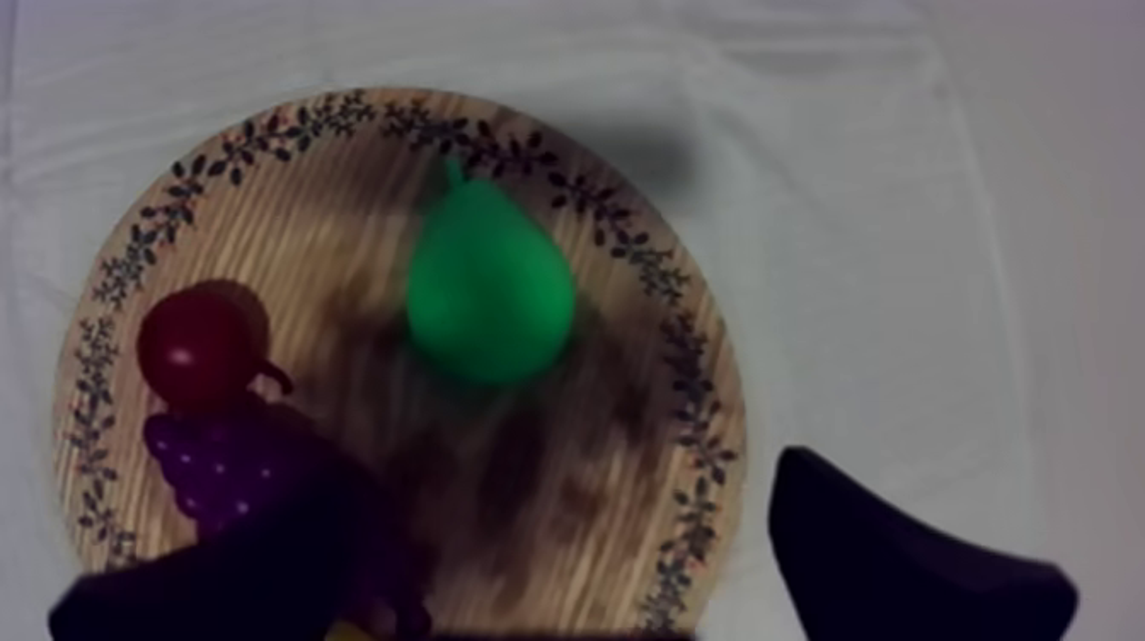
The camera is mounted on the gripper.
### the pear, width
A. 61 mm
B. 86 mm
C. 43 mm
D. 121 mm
A

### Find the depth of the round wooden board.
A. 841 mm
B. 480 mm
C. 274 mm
C

